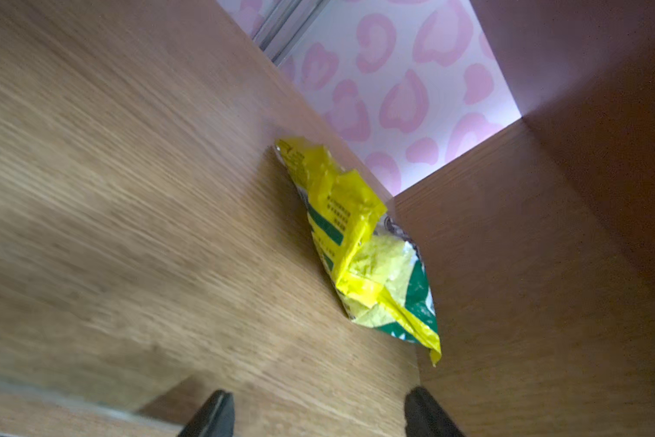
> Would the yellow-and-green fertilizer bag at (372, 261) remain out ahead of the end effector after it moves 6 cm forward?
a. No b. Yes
b. Yes
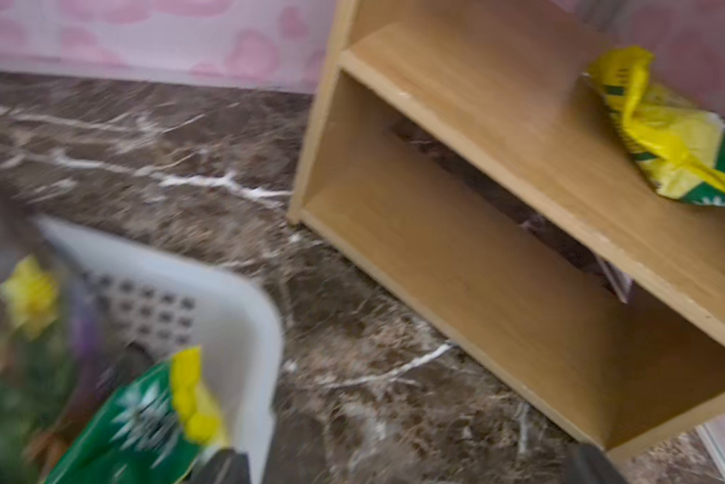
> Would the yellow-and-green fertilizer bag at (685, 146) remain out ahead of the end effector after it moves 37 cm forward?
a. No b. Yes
a. No
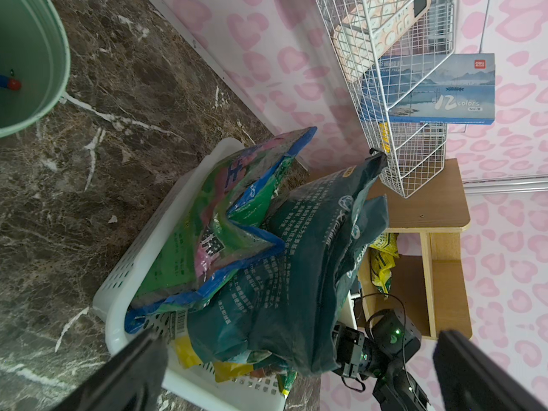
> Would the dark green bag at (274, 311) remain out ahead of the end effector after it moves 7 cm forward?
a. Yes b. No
a. Yes
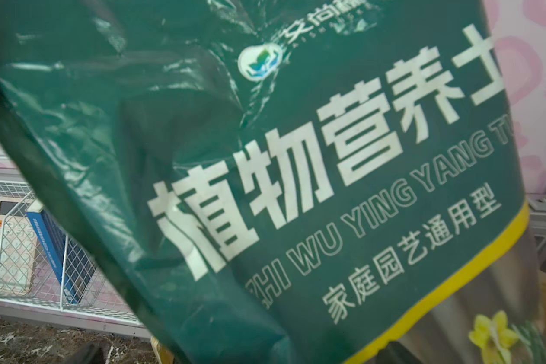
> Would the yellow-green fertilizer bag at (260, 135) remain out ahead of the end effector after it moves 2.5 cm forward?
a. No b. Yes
b. Yes
